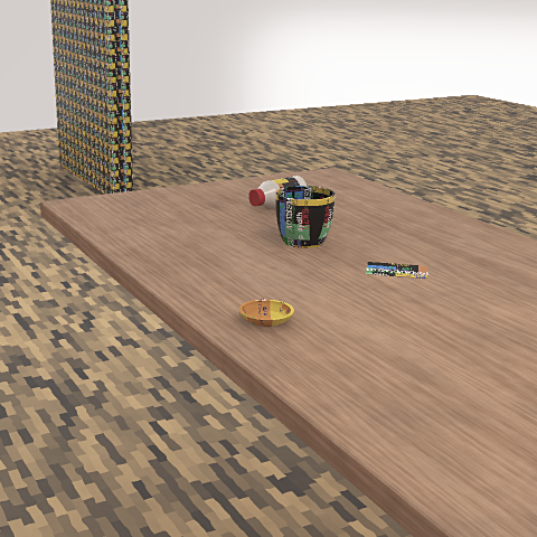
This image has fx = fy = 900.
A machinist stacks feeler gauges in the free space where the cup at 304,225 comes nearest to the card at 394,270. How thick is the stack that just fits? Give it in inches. 3.6
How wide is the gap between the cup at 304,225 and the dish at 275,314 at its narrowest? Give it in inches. 9.9
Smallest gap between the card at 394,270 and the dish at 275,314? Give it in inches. 7.6
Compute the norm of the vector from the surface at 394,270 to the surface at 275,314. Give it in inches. 10.0
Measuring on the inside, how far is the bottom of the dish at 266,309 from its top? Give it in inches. 0.4
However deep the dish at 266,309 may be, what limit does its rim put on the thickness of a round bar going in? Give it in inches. 2.4
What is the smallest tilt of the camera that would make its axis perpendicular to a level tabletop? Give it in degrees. 71
